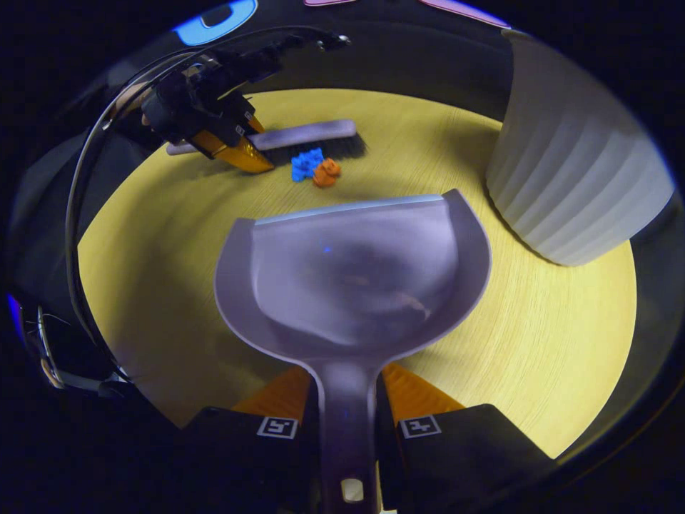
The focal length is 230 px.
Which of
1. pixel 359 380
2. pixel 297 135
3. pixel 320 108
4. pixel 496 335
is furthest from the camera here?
pixel 320 108

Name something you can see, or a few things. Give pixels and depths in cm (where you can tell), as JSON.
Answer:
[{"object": "dustpan", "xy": [352, 278], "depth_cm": 17.6}, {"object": "white bin", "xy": [573, 178]}]

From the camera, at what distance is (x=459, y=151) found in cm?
25.1

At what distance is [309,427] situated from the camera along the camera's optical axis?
0.065 meters

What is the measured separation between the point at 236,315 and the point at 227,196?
0.192m

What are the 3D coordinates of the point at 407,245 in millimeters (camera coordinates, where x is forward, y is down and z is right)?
(176, -11, 52)

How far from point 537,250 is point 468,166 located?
14.5cm

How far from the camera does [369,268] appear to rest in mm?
177

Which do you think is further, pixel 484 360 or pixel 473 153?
pixel 473 153

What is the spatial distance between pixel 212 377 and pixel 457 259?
247 millimetres

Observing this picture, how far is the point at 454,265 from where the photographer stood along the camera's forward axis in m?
0.162

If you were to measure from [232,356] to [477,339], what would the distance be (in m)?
0.210

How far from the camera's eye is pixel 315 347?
15.1 centimetres

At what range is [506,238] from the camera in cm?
18.6

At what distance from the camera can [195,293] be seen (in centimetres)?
20.3

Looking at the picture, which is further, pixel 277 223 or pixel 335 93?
pixel 335 93

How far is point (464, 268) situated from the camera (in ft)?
0.498

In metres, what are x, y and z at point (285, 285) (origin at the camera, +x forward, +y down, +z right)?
(0.180, 0.026, -0.047)
